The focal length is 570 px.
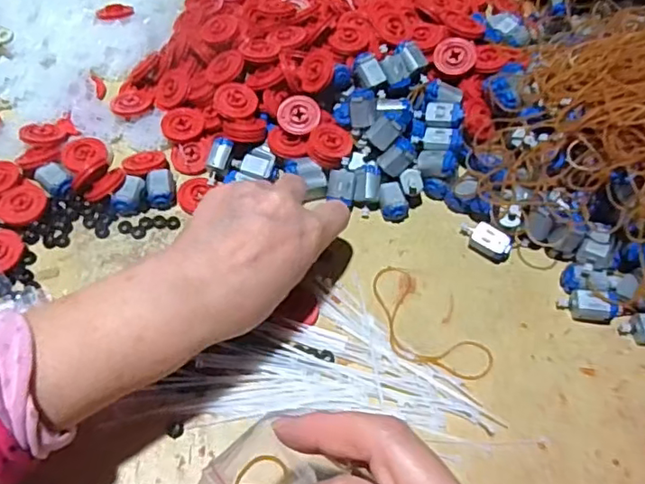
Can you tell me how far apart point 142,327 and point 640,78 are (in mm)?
347

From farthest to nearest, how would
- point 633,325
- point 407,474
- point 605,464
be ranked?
point 633,325, point 605,464, point 407,474

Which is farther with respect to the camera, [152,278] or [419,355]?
[419,355]

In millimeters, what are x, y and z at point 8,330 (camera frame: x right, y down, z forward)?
(-139, 39, 250)

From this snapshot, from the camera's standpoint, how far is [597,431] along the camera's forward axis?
354 mm

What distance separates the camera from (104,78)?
47.4cm

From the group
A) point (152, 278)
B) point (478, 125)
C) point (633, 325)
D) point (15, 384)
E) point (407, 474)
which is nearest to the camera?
point (407, 474)

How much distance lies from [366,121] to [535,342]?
19.1 centimetres

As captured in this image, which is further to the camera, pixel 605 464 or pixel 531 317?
pixel 531 317

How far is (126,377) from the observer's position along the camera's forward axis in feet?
0.861

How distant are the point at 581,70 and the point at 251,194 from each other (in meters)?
0.252

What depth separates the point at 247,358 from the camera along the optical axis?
0.357 m

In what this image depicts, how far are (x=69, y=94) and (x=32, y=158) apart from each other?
66 millimetres

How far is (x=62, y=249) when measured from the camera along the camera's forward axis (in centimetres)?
39.1

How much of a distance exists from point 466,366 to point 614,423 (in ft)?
0.300

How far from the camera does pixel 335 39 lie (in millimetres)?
450

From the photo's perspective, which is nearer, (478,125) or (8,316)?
(8,316)

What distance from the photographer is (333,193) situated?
16.45 inches

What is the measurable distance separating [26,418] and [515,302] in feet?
0.996

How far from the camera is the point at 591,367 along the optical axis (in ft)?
1.237

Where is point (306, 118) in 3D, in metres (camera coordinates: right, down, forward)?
(-0.012, -0.093, 0.431)

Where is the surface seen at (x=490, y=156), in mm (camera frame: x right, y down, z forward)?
(124, -63, 428)

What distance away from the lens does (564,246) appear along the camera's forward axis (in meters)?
0.405
